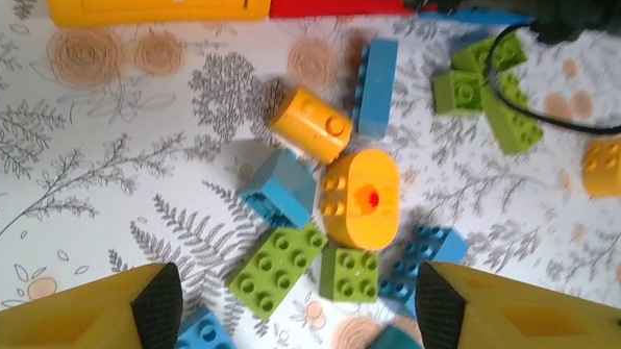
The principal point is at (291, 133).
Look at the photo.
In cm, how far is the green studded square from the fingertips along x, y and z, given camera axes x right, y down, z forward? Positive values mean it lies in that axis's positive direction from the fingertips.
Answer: (-1.0, 4.8, 15.1)
